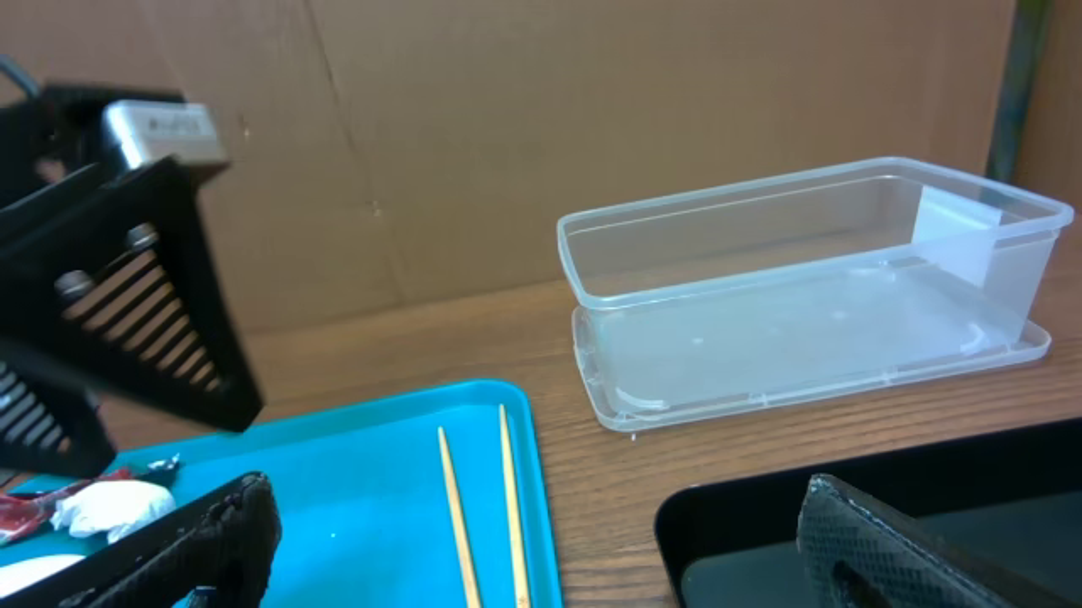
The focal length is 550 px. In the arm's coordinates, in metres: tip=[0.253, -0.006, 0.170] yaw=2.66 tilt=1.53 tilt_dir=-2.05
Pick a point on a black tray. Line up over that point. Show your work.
Black tray: at (998, 478)
Spot straight below the gripper: below the image
Error right in the image ≈ 0.207 m
Error up in the image ≈ 0.137 m
Image right, in the arm's axes = (cos(yaw), sin(yaw)) = (cos(2.66), sin(2.66)) = (-0.886, 0.463)
Image up, in the arm's axes = (-sin(yaw), cos(yaw)) = (-0.463, -0.886)
Move = error right · image right + error up · image up = 0.207 · (-0.886, 0.463) + 0.137 · (-0.463, -0.886) = (-0.247, -0.026) m
New position = tip + move = (0.253, -0.006) + (-0.247, -0.026) = (0.006, -0.032) m
Distance to move = √((-0.247)² + (-0.026)²) = 0.248 m
Lined up before the move (within 0.02 m)? 0.248 ≥ 0.02, so no
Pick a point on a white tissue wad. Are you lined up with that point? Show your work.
White tissue wad: at (114, 507)
Spot straight below the gripper: below the image
Error right in the image ≈ -0.303 m
Error up in the image ≈ 0.182 m
Image right, in the arm's axes = (cos(yaw), sin(yaw)) = (cos(2.66), sin(2.66)) = (-0.886, 0.463)
Image up, in the arm's axes = (-sin(yaw), cos(yaw)) = (-0.463, -0.886)
Move = error right · image right + error up · image up = -0.303 · (-0.886, 0.463) + 0.182 · (-0.463, -0.886) = (0.184, -0.302) m
New position = tip + move = (0.253, -0.006) + (0.184, -0.302) = (0.437, -0.308) m
Distance to move = √(0.184² + (-0.302)²) = 0.354 m
Lined up (within 0.02 m)? 0.354 ≥ 0.02, so no
